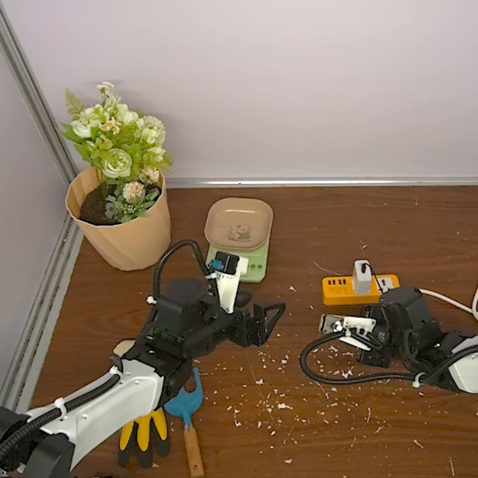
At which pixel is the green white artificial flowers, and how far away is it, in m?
(126, 150), 0.918 m
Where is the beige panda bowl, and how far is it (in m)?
(232, 224), 1.103 m
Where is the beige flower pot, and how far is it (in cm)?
(127, 219), 92.1 cm
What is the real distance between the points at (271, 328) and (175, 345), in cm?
16.9
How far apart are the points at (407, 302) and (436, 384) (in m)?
0.12
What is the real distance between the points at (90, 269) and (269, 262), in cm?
39.6
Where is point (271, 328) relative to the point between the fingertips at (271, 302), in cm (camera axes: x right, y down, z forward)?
0.1, 3.2, -6.6
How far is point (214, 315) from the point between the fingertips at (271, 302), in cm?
12.8
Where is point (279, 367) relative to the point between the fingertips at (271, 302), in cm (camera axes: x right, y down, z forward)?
1.4, 13.5, 7.5
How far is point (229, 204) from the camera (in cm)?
110.2
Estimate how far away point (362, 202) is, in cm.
120.3
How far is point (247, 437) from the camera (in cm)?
84.8
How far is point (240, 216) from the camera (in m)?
1.09
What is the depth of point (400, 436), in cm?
84.6
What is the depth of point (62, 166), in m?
1.18
